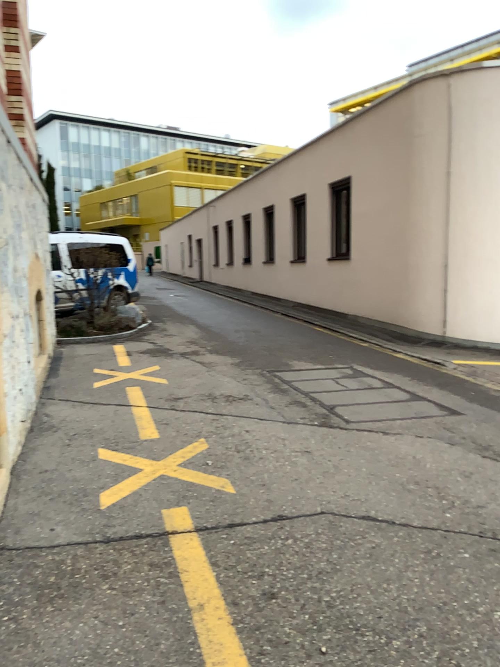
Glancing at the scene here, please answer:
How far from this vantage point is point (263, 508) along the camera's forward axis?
3156 millimetres

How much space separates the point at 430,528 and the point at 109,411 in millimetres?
2954

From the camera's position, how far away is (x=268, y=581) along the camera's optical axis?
2.45m

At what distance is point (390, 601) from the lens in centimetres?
231

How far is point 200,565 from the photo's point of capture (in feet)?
8.39

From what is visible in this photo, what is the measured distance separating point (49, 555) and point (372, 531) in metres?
1.62

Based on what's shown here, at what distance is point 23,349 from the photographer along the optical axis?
411 cm

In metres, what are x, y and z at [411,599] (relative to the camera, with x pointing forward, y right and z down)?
(2.33, 0.69, 1.16)

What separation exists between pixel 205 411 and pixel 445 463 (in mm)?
2085

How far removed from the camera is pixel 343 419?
4879mm

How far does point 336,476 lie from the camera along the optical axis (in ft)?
11.9

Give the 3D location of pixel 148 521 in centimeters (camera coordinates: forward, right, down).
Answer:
(295, -54, 105)

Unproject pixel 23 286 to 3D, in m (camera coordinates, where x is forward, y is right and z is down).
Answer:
(4.24, -1.74, -0.31)

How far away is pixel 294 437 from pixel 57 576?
2276mm

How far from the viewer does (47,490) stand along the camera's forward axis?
3293 millimetres

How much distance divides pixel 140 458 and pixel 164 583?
1.46m

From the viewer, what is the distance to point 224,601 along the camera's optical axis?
7.56 feet
